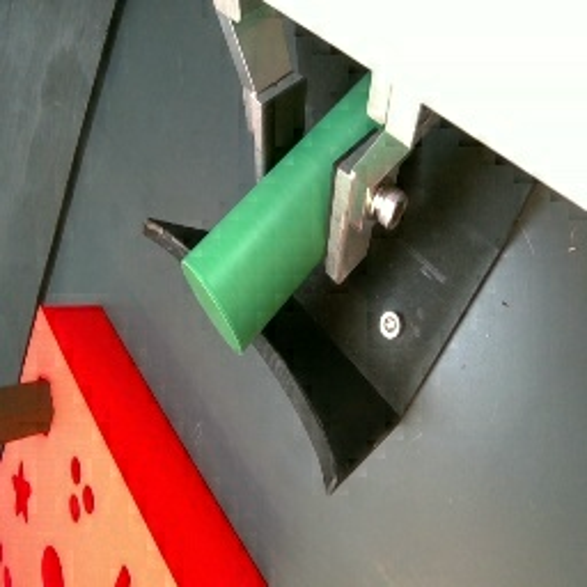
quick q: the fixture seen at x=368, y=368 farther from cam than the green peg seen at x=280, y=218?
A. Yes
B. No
A
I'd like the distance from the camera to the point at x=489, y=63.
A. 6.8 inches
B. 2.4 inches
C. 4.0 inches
B
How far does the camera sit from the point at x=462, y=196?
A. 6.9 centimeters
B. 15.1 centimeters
B
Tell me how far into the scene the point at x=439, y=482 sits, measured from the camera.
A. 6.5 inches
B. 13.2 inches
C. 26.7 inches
A
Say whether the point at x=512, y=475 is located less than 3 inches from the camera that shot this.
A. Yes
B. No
B
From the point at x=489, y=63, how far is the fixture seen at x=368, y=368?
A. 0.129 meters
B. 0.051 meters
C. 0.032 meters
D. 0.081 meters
A
